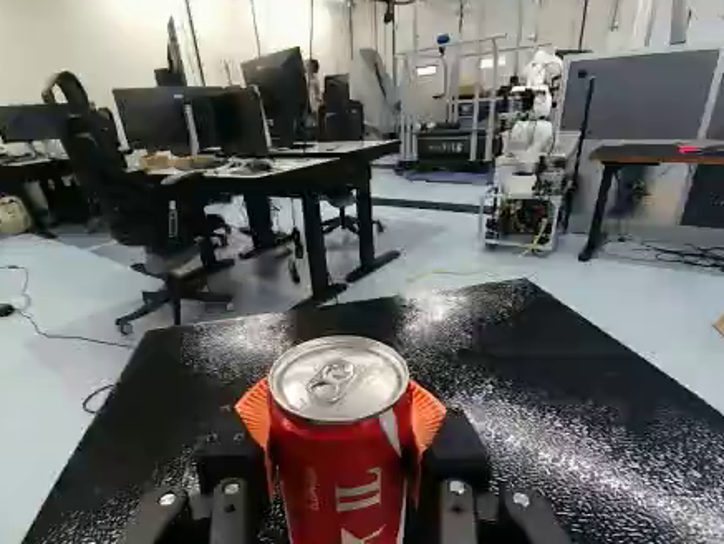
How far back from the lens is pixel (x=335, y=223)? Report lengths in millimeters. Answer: 3538 mm
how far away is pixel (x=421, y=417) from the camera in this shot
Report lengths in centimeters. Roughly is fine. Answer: 16 cm
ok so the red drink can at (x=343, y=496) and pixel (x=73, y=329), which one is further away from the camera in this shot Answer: pixel (x=73, y=329)
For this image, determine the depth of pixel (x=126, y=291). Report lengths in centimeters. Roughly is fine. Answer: 265 cm
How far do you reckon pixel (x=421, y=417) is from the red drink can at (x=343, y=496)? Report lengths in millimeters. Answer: 44 mm
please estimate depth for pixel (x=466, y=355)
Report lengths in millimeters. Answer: 374 mm
